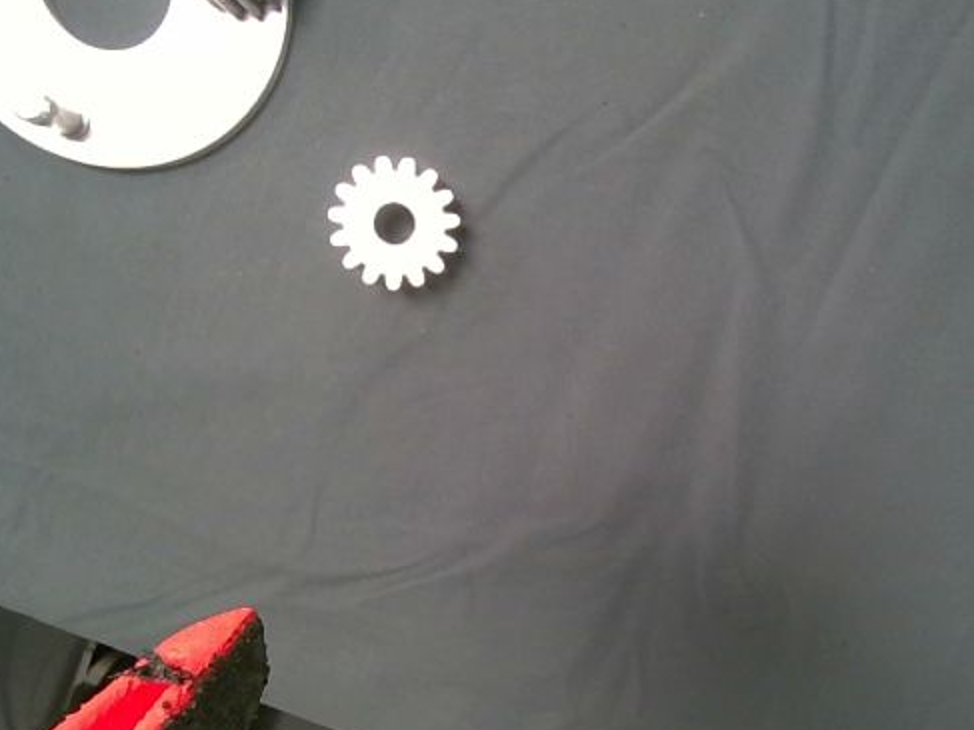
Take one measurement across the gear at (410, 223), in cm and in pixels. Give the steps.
Actual size ≈ 4.9 cm
Endpoints: (337, 223), (459, 223)
Size in the image = 459 - 337 = 122 px
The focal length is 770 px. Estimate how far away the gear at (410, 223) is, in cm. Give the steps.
Distance = focal length · actual size / size in the image = 770 · 4.9 / 122 = 30.9 cm
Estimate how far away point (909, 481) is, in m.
0.375
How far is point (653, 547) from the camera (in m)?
0.370
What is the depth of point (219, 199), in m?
0.322
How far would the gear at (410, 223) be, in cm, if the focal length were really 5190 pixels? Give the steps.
Distance = focal length · actual size / size in the image = 5190 · 4.9 / 122 = 208.5 cm
